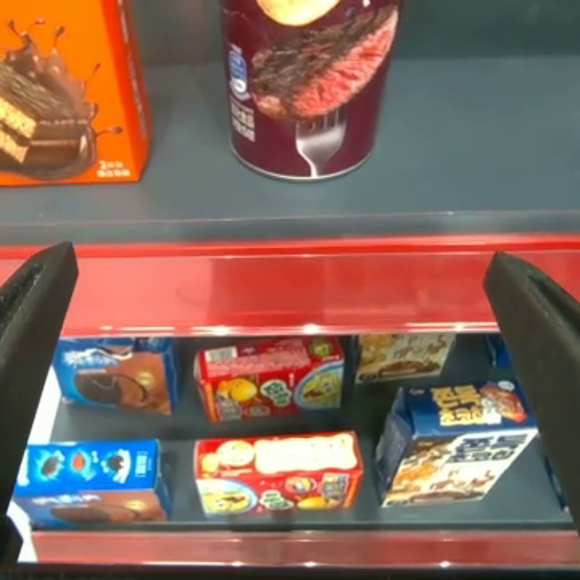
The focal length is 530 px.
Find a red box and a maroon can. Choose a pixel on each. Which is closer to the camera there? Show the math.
Red box: pixel (265, 377), depth ≈ 54.4 cm
Maroon can: pixel (308, 47), depth ≈ 18.6 cm
Comparison: 18.6 < 54.4
Closer to the camera: maroon can
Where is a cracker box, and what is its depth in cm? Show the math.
Pixel: (261, 474)
Opposite edges: (196, 478), (362, 469)
Span in pixels = √((362 − 196)² + (478 − 469)²) = 166 px
Physical span ≈ 14.9 cm
Distance from the camera = focal length × physical span ÷ span in pixels = 530 × 14.9 ÷ 166 = 47.6 cm
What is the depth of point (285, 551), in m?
0.512
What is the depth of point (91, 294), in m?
0.211
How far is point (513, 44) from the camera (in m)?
0.284
